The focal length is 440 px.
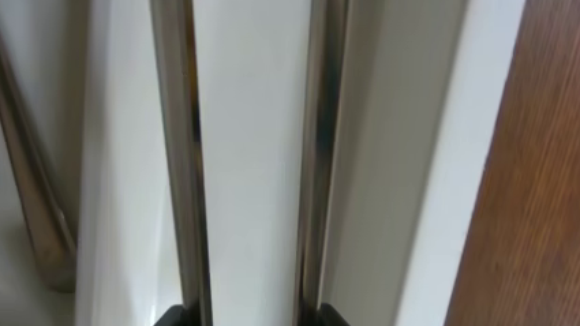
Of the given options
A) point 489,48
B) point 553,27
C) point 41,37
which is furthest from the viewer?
point 553,27

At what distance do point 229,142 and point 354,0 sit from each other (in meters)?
0.07

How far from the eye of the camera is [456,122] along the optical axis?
12.9 cm

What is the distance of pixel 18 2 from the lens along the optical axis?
0.15 meters

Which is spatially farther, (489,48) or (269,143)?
(269,143)

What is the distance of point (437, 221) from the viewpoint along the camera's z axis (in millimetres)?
135

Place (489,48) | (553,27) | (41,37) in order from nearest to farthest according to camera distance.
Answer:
(489,48)
(41,37)
(553,27)

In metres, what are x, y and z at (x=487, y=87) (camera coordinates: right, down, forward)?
(0.054, -0.021, 0.127)

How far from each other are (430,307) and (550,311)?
0.327ft

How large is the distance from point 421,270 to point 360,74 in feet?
0.24

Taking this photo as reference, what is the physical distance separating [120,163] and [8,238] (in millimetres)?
79

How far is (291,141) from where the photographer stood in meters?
0.17

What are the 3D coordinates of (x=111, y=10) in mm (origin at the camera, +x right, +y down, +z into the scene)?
(-48, -41, 117)

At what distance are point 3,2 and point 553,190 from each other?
8.85 inches

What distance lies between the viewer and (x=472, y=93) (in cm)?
12.7

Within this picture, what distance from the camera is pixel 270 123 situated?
17.0 centimetres

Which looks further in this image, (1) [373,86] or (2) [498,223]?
(2) [498,223]

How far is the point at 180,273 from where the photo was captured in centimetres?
17.3

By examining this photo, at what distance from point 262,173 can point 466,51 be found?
8.4 cm

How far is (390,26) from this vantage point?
5.93 inches

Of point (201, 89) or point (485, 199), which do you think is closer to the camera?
point (201, 89)

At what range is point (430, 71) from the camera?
0.13 m

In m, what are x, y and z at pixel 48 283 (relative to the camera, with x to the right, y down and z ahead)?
(-0.099, 0.049, 0.173)
